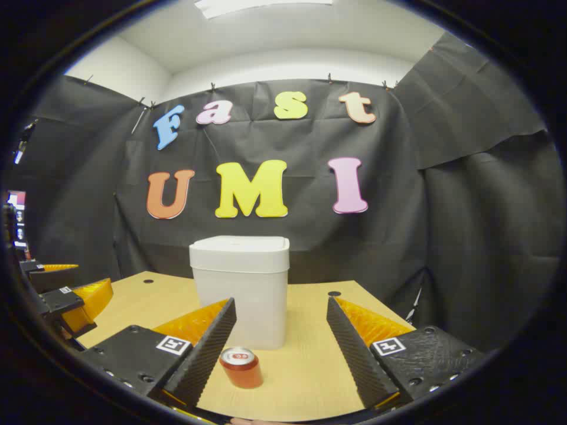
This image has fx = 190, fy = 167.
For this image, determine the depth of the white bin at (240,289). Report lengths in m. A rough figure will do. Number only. 0.33
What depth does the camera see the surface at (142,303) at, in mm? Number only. 472
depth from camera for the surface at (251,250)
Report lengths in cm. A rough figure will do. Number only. 33
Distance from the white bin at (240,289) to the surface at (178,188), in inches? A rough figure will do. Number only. 32
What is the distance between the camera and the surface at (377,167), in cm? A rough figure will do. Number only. 82
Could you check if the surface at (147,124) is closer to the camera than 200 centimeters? Yes
